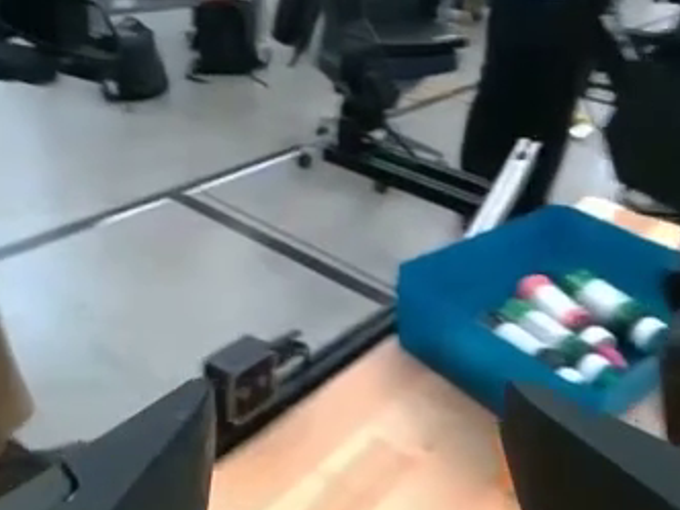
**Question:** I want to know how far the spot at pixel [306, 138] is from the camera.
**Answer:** 134.3 in

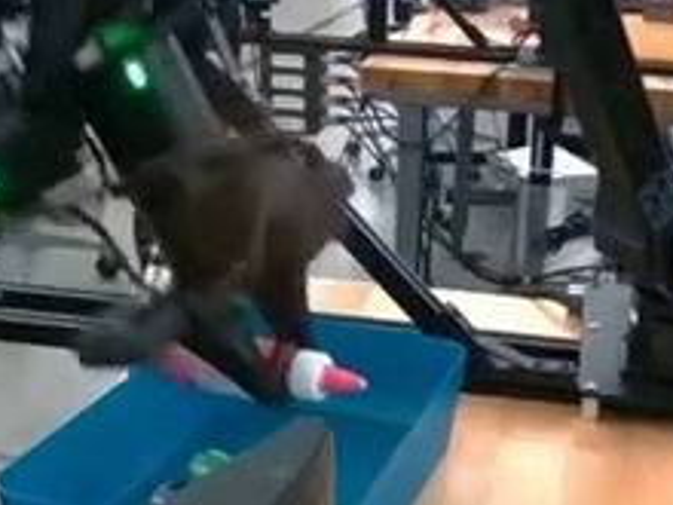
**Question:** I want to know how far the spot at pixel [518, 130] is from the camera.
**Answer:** 152.1 in

